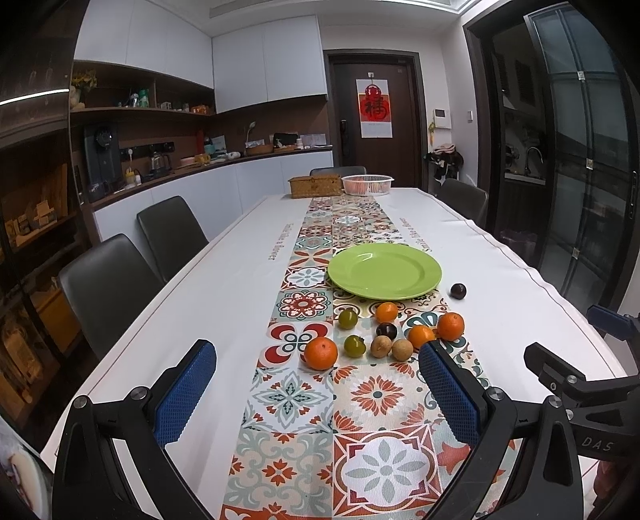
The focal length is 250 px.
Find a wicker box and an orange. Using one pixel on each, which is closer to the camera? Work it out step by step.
Wicker box: pixel (325, 185), depth: about 116.3 cm
Orange: pixel (321, 351), depth: about 27.6 cm
Comparison: 27.6 < 116.3
Answer: orange
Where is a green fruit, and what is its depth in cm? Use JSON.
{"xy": [354, 345], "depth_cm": 28.9}
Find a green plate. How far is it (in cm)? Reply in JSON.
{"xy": [374, 271], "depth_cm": 47.3}
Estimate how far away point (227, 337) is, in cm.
35.1
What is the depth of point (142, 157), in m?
1.281
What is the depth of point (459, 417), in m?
0.065
